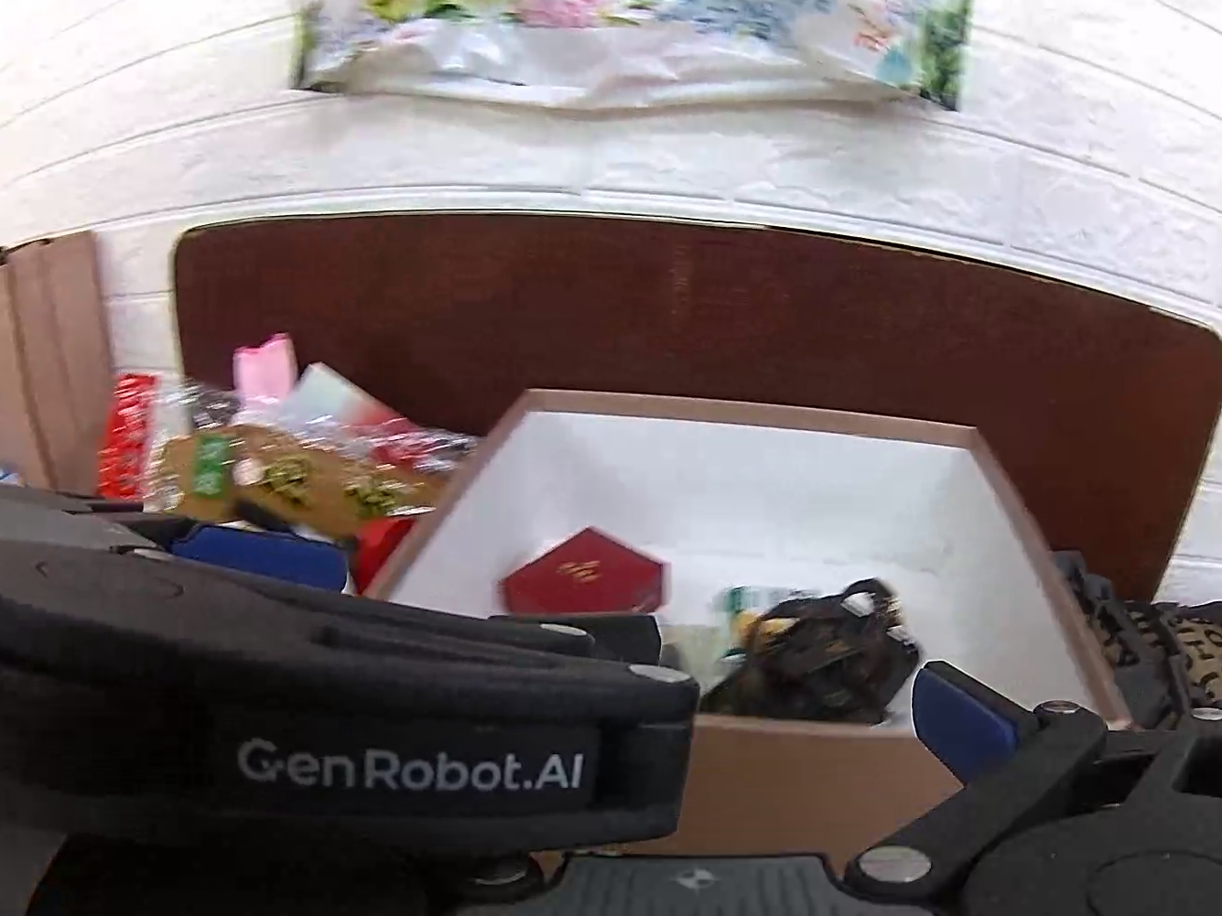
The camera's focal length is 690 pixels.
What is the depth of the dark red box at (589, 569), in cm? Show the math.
True size ≈ 9.5 cm
Endpoints: (512, 572), (664, 568)
Size in the image = √((664 - 512)² + (572 - 568)²) = 152 px
Distance from the camera = focal length × true size / size in the image = 690 × 9.5 / 152 = 43.1 cm
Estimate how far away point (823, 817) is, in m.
0.234
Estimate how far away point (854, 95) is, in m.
0.360
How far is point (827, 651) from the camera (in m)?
0.341
